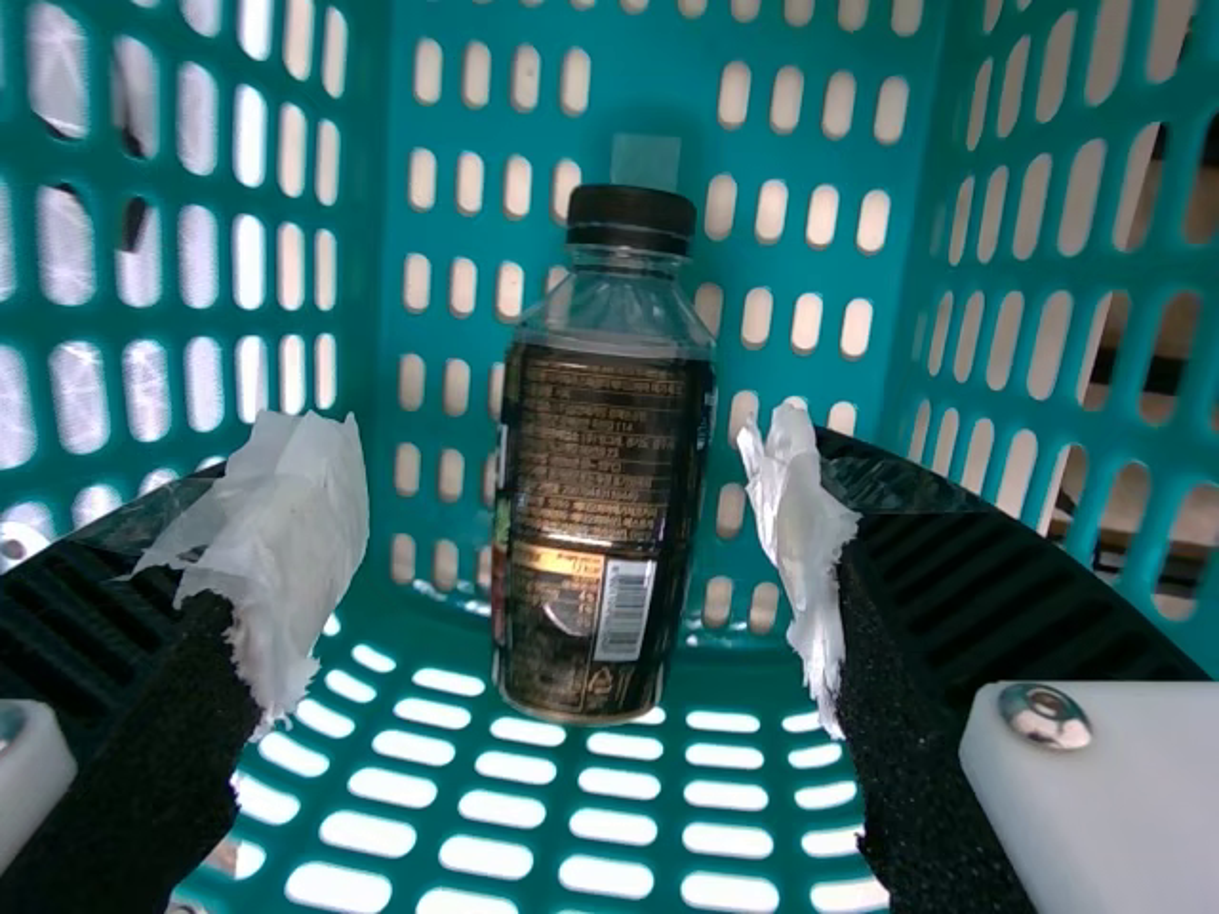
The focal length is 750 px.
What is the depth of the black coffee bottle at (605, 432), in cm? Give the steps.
Actual size ≈ 16.0 cm
Opposite edges: (577, 721), (629, 187)
Size in pixels = √((629 - 577)² + (721 - 187)²) = 537 px
Depth = focal length · actual size / size in pixels = 750 · 16.0 / 537 = 22.3 cm
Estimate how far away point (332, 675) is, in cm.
26.0
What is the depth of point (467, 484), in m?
0.290
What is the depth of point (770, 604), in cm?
28.8
